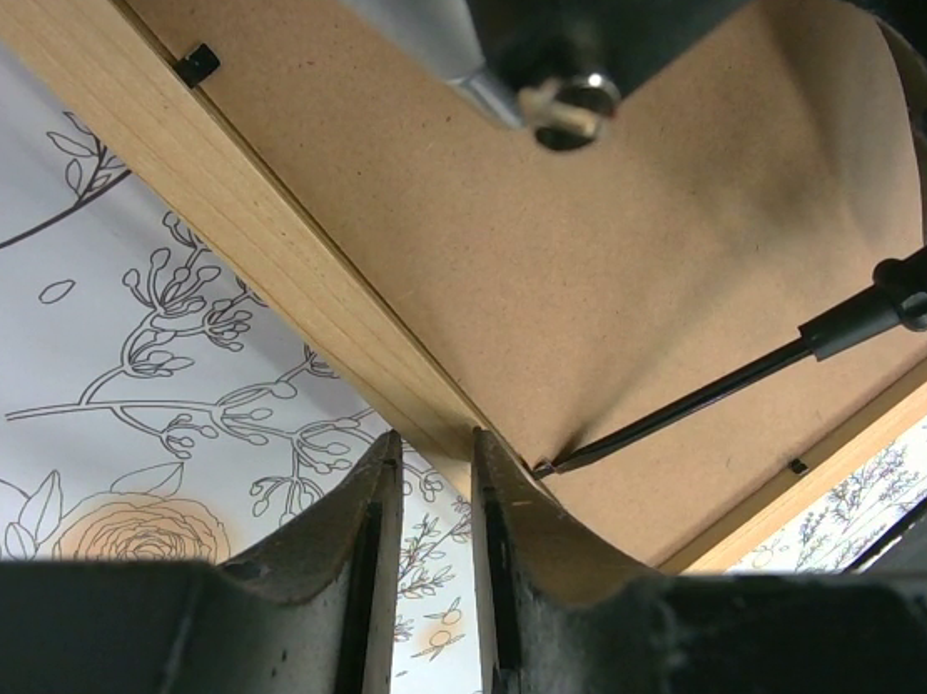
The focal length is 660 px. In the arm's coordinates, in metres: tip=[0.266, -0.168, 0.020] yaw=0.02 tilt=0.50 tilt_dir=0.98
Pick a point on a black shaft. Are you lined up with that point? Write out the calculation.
Black shaft: pixel (792, 352)
Going straight down, the gripper lands at: (433, 447)
Offset right in the picture ≈ 0.074 m
Offset up in the picture ≈ 0.024 m
Picture right, in the arm's axes = (cos(yaw), sin(yaw)) = (cos(0.02), sin(0.02)) = (1.000, 0.020)
Picture up, in the arm's axes = (-sin(yaw), cos(yaw)) = (-0.020, 1.000)
Move = offset right · picture right + offset up · picture up = 0.074 · (1.000, 0.020) + 0.024 · (-0.020, 1.000) = (0.074, 0.025) m
Target = tip + move = (0.266, -0.168) + (0.074, 0.025) = (0.340, -0.143) m
Distance to move = √(0.074² + 0.025²) = 0.078 m
Lined up (within 0.02 m)? 0.078 ≥ 0.02, so no
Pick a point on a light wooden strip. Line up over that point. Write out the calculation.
Light wooden strip: pixel (904, 404)
Going straight down, the gripper lands at: (433, 447)
Offset right in the picture ≈ 0.153 m
Offset up in the picture ≈ -0.017 m (as if seen from straight overhead; perspective puts the point's pixel above the landing spot)
Picture right, in the arm's axes = (cos(yaw), sin(yaw)) = (cos(0.02), sin(0.02)) = (1.000, 0.020)
Picture up, in the arm's axes = (-sin(yaw), cos(yaw)) = (-0.020, 1.000)
Move = offset right · picture right + offset up · picture up = 0.153 · (1.000, 0.020) + (-0.017) · (-0.020, 1.000) = (0.153, -0.014) m
Target = tip + move = (0.266, -0.168) + (0.153, -0.014) = (0.419, -0.182) m
Distance to move = √(0.153² + (-0.014)²) = 0.154 m
Lined up before the move (within 0.02 m)? 0.154 ≥ 0.02, so no
